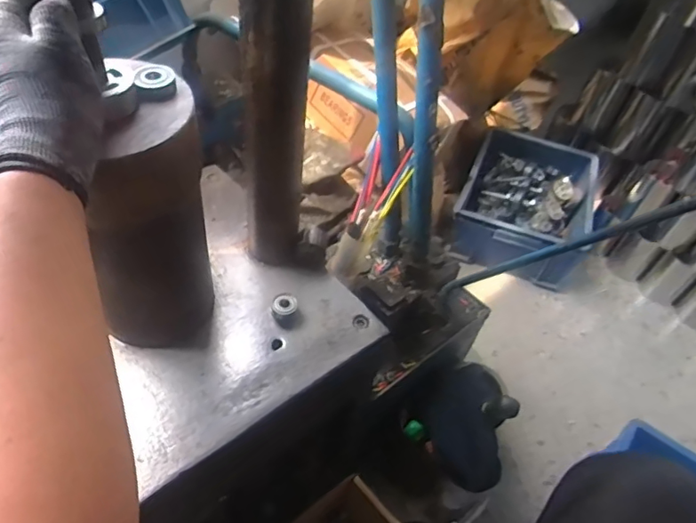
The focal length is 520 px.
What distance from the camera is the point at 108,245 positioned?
45.0 cm

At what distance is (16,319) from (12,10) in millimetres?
210

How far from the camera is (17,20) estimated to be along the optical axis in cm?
30.5

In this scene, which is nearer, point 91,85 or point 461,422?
point 91,85

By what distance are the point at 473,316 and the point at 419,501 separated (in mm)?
337

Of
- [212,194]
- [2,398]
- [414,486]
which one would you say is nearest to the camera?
[2,398]

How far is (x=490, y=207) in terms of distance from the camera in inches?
53.68

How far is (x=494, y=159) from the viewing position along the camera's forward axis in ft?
4.458

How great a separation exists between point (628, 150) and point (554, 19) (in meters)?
0.478

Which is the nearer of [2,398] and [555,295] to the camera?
[2,398]

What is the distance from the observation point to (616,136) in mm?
1426

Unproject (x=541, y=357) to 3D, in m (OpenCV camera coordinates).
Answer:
(0.407, 0.205, 1.124)

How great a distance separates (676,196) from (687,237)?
3.51 inches

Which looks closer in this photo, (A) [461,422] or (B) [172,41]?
(B) [172,41]

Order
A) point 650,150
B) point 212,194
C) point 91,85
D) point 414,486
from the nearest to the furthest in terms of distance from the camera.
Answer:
point 91,85 < point 212,194 < point 414,486 < point 650,150

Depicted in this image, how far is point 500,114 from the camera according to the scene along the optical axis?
1458 millimetres

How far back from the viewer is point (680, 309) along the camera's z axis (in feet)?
4.017

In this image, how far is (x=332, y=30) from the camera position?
119.5 cm

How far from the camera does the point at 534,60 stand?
1152mm

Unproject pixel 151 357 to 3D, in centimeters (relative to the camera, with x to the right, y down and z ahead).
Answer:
(-21.1, 10.3, 53.2)

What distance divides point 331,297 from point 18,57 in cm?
40.3

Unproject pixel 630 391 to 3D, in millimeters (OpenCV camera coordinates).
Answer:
(566, 265, 1081)

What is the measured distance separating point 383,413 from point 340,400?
157mm
